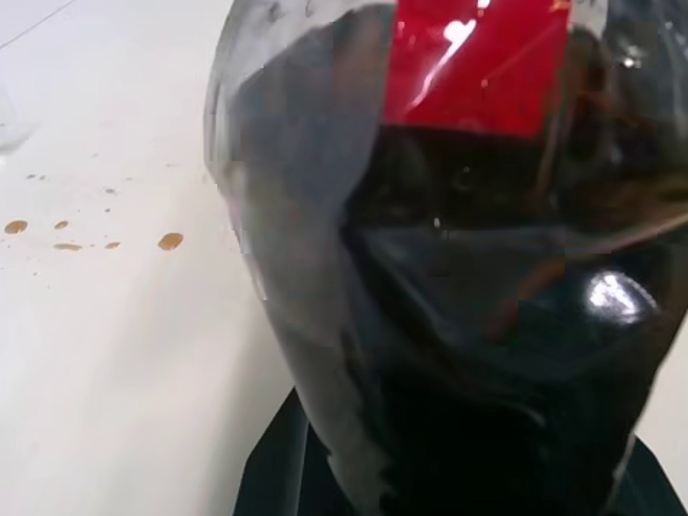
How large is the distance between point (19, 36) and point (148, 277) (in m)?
0.296

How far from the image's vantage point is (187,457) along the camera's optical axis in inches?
6.32

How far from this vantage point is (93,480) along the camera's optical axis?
156 millimetres

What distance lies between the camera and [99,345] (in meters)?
0.193

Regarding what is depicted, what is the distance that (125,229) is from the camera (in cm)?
24.1

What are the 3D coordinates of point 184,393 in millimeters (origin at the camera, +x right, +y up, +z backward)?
(-49, -42, -177)

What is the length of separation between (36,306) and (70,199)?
69mm

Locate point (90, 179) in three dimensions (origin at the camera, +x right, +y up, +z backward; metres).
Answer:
(-0.117, 0.037, -0.272)

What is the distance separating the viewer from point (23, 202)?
0.261 metres

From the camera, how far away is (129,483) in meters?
0.155

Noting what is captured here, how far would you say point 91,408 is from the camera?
0.174 meters

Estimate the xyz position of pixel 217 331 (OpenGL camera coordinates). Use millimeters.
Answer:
(-42, -25, -193)

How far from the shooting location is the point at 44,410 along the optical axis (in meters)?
0.174

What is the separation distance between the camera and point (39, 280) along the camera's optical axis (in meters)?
0.219
